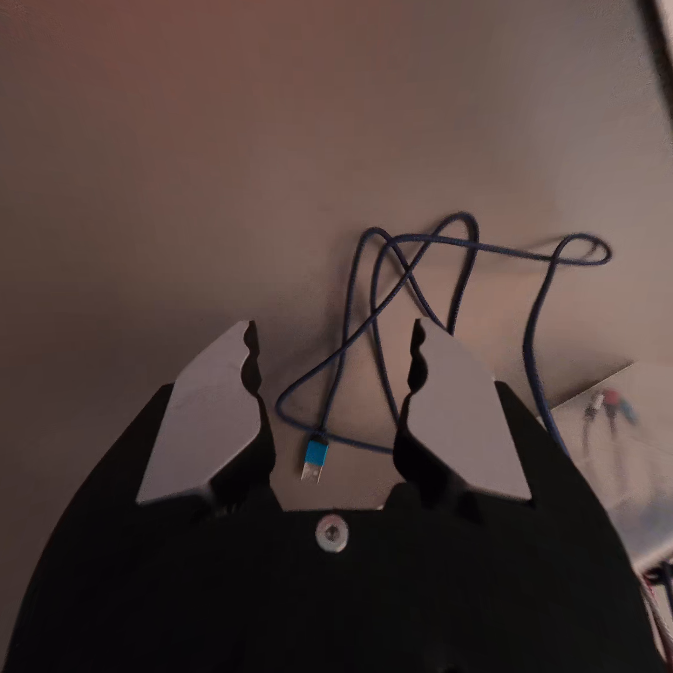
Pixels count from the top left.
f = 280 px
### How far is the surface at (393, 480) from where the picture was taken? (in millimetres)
Around 208 millimetres.

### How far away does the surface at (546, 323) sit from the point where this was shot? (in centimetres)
Roughly 20.9 centimetres from the viewpoint.

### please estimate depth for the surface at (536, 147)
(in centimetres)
I'd estimate 18.8 centimetres.

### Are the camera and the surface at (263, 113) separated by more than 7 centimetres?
Yes.

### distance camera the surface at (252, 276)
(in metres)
Roughly 0.171 metres.

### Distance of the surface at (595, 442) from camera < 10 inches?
Yes.

